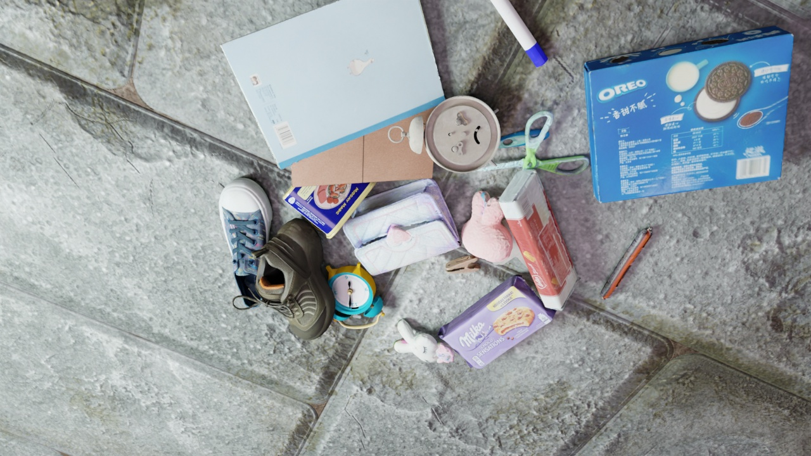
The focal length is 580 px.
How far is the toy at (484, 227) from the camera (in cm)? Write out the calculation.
Edge pixels: (485, 192), (485, 260)
True size ≈ 10.4 cm
Size in pixels = 260 − 192 = 68 px
Depth = focal length × true size / size in pixels = 580 × 10.4 / 68 = 88.7 cm
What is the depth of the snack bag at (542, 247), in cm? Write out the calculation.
Edge pixels: (514, 175), (563, 305)
True size ≈ 21.1 cm
Size in pixels = √((563 − 514)² + (305 − 175)²) = 139 px
Depth = focal length × true size / size in pixels = 580 × 21.1 / 139 = 88.0 cm
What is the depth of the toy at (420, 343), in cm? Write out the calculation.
Edge pixels: (396, 325), (453, 360)
True size ≈ 12.1 cm
Size in pixels = √((453 − 396)² + (360 − 325)²) = 67 px
Depth = focal length × true size / size in pixels = 580 × 12.1 / 67 = 104.7 cm
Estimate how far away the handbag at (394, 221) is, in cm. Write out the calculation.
Edge pixels: (350, 243), (449, 210)
True size ≈ 16.5 cm
Size in pixels = √((449 − 350)² + (243 − 210)²) = 104 px
Depth = focal length × true size / size in pixels = 580 × 16.5 / 104 = 92.0 cm
